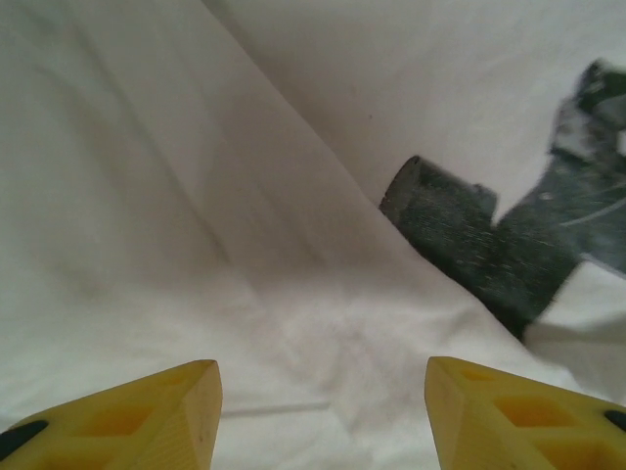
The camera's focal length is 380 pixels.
sensor-to-spot at pixel <600, 317> distance: 14.5 cm
depth at the spot at pixel <107, 40>: 12.1 cm
the spot at pixel <404, 454> z-depth: 14.6 cm
distance camera to the spot at pixel <288, 203>: 13.1 cm
sensor-to-spot at pixel <367, 215> distance: 13.3 cm
lens-to-spot at pixel <404, 308> distance: 13.9 cm
measured depth of the spot at pixel <6, 228>: 12.6 cm
